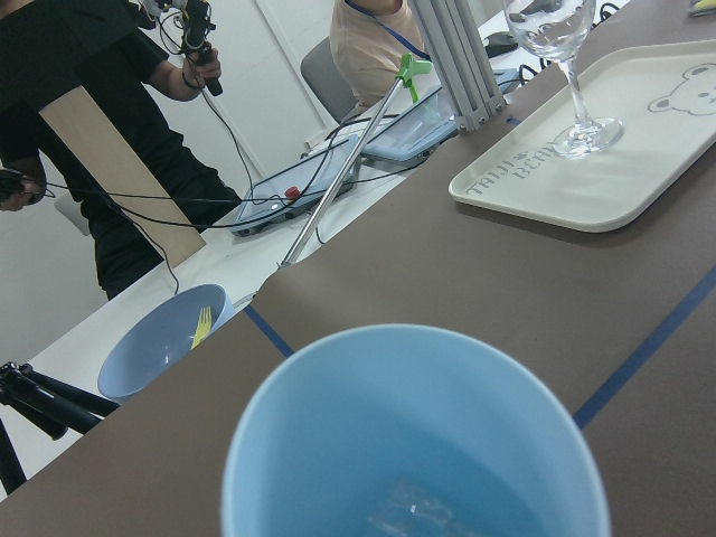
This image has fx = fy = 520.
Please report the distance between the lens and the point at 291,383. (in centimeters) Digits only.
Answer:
17.2
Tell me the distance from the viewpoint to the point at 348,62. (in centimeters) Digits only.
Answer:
143.5
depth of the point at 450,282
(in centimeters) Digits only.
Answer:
46.6
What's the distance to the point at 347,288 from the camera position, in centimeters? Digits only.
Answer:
54.2
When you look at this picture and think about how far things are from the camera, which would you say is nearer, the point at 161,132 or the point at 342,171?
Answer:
point at 342,171
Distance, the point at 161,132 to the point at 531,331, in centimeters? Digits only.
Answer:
141.8
